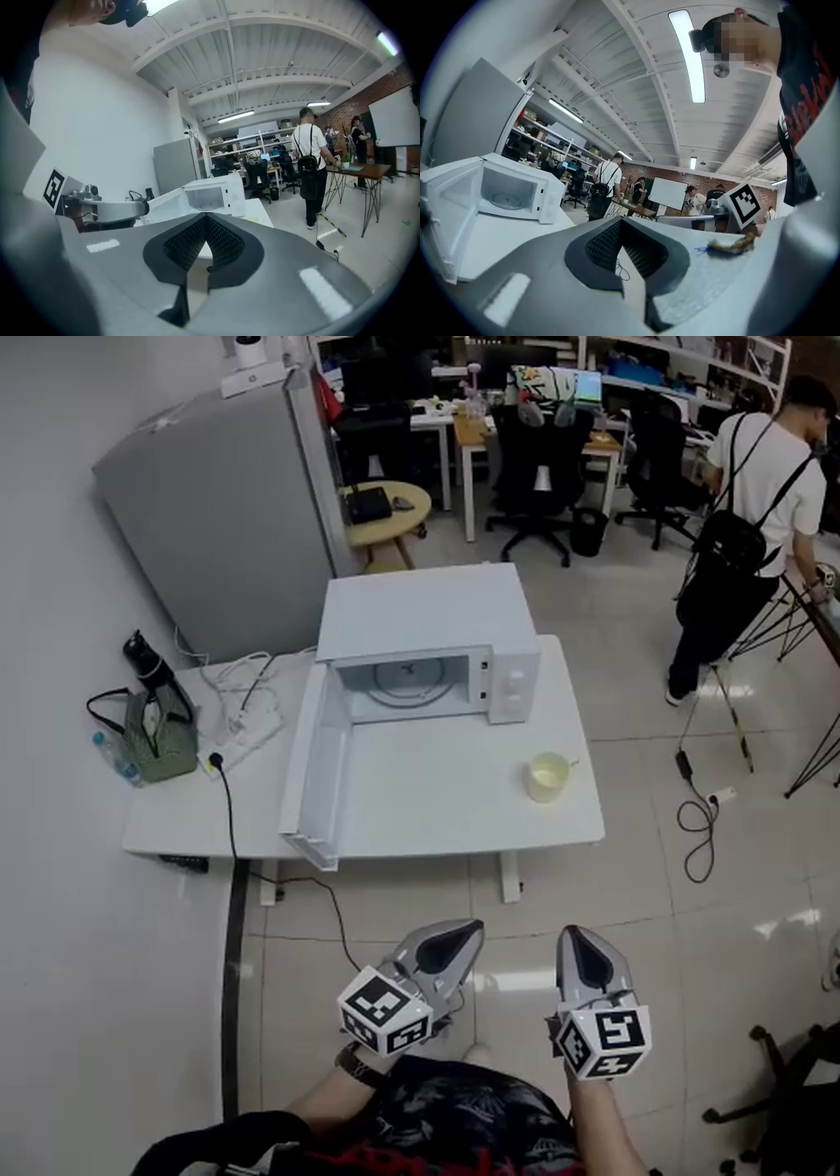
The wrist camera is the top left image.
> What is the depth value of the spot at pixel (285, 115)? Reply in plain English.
The spot at pixel (285, 115) lies at roughly 320.4 centimetres from the camera.
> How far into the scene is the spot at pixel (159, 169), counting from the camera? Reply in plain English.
Looking through the camera, the spot at pixel (159, 169) is about 115.8 centimetres away.
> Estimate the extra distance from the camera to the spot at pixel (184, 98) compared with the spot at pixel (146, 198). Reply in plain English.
Taking the spot at pixel (146, 198) as the reference, the spot at pixel (184, 98) is farther away by 108.9 centimetres.
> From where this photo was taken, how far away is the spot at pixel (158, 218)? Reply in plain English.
Seen from the camera, the spot at pixel (158, 218) lies at a depth of 45.9 centimetres.
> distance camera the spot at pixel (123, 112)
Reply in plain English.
The range from the camera to the spot at pixel (123, 112) is 87.0 centimetres.
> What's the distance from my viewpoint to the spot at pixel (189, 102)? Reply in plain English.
In this image, the depth of the spot at pixel (189, 102) is roughly 229.3 centimetres.
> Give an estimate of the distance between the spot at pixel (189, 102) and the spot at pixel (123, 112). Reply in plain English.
The Euclidean distance from the spot at pixel (189, 102) to the spot at pixel (123, 112) measures 180.5 centimetres.
